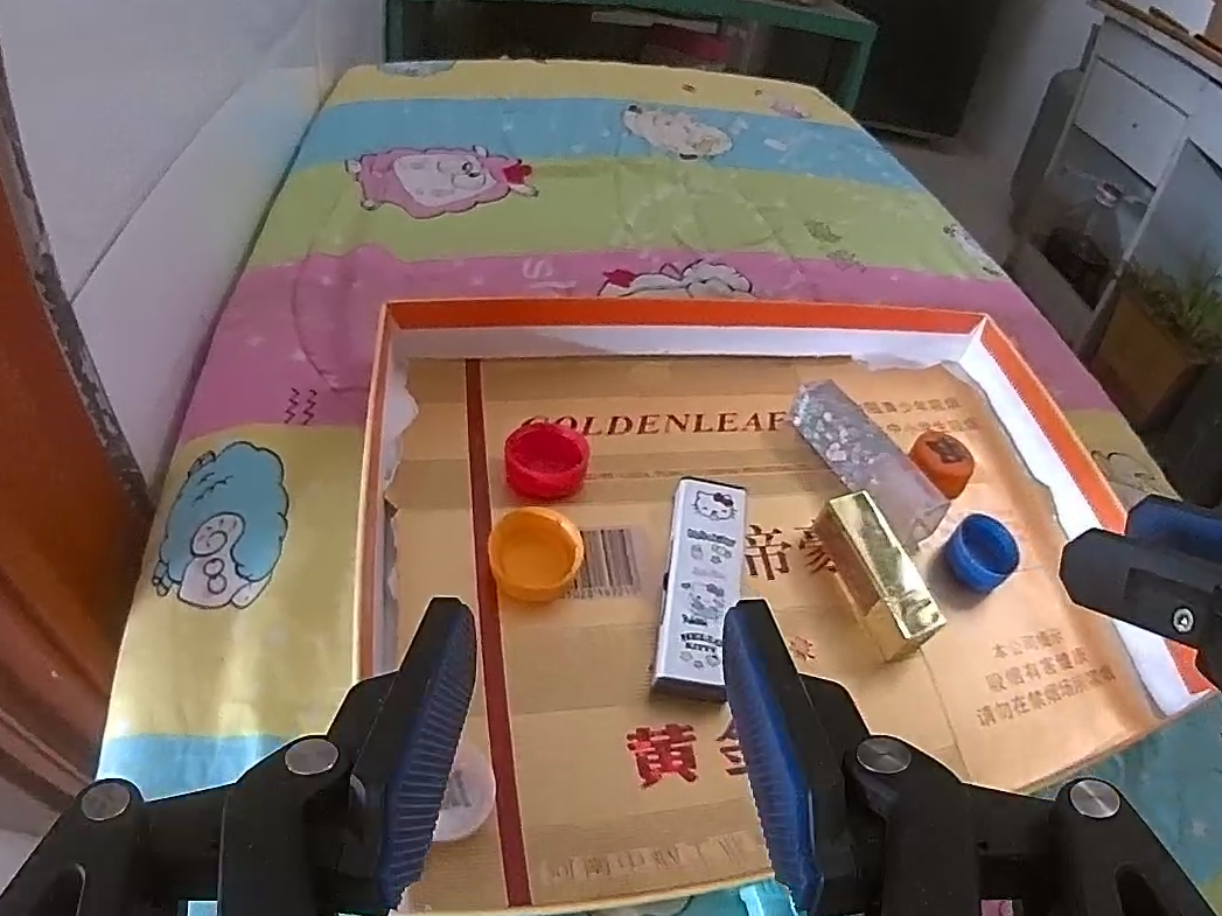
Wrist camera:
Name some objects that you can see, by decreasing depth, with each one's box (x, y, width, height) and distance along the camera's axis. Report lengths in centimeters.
orange bottle cap: [909, 431, 67, 68], 28.1 cm
red bottle cap: [504, 422, 87, 79], 26.4 cm
blue bottle cap: [942, 513, 78, 81], 25.9 cm
white rectangular box: [651, 478, 96, 222], 24.0 cm
orange bottle cap: [488, 506, 97, 97], 23.1 cm
gold rectangular box: [815, 491, 132, 169], 22.5 cm
white bottle cap: [433, 742, 62, 100], 18.1 cm

